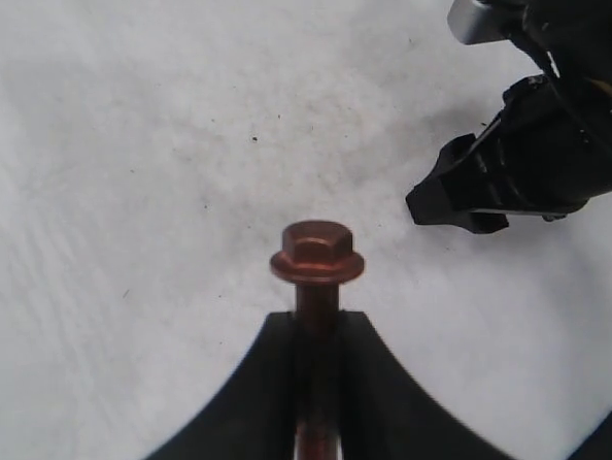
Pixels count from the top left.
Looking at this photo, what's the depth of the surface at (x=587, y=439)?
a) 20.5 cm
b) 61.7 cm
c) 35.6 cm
c)
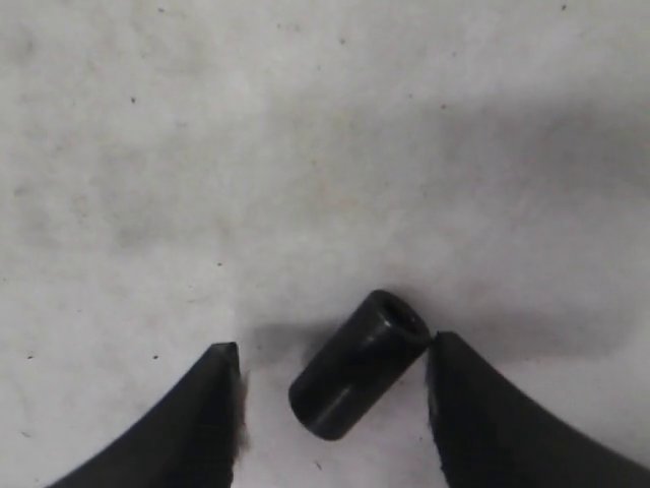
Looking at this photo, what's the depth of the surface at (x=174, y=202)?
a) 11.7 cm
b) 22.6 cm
a)
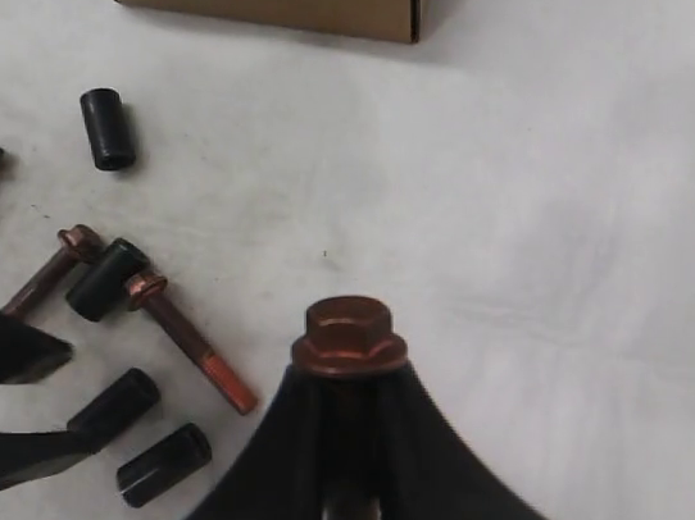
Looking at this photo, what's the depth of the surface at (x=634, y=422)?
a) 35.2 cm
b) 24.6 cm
b)
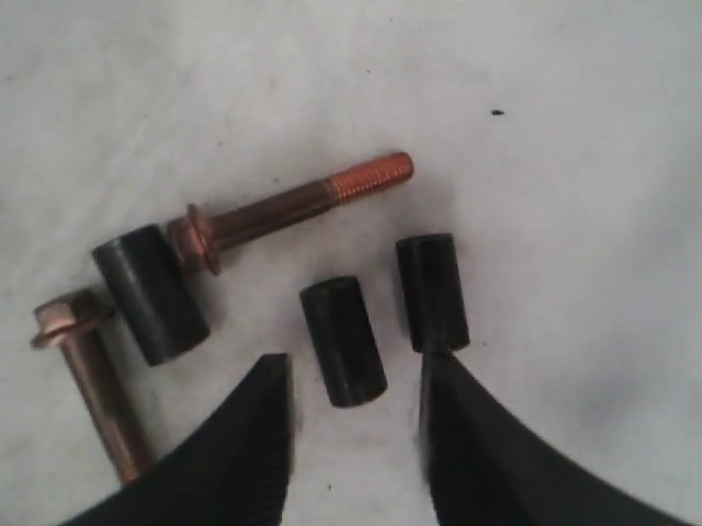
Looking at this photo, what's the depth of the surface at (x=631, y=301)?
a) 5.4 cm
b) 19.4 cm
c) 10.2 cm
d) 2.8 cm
b)
